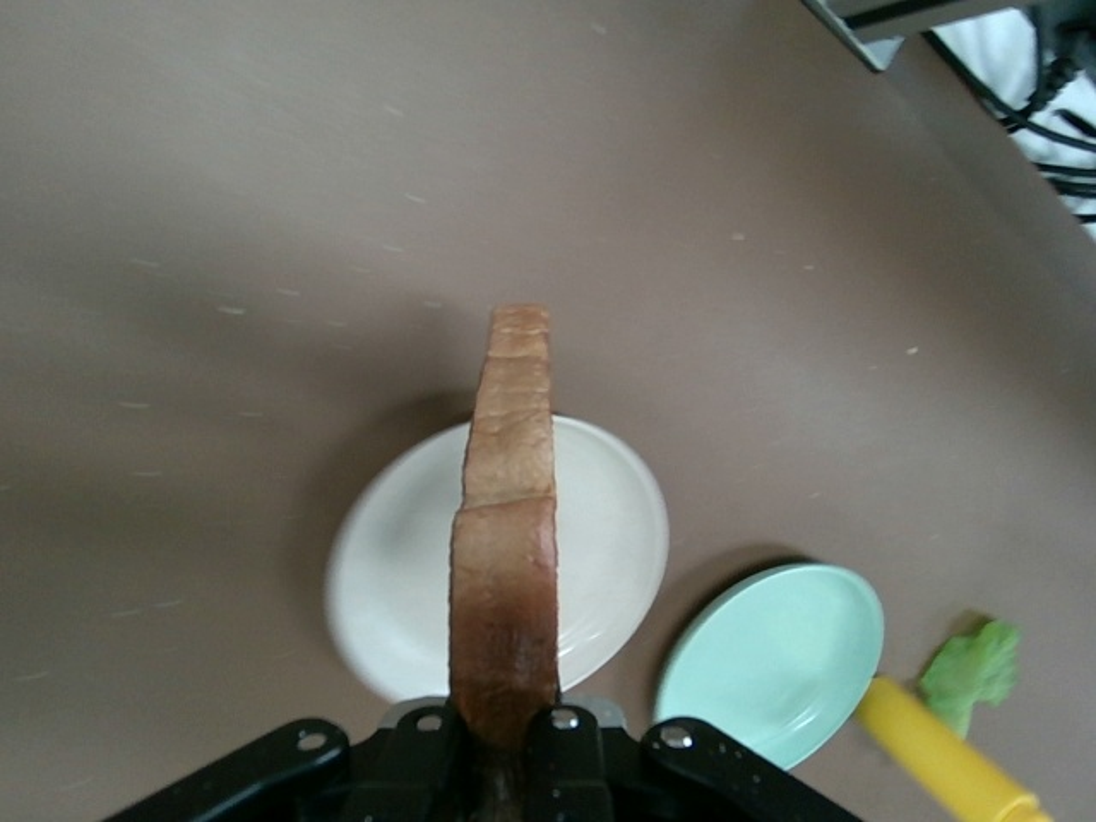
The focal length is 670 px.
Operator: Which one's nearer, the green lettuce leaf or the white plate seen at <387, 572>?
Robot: white plate
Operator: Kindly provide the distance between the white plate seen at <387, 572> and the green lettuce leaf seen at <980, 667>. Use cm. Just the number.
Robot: 56.8
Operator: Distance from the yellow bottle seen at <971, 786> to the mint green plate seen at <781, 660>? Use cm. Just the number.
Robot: 15.7
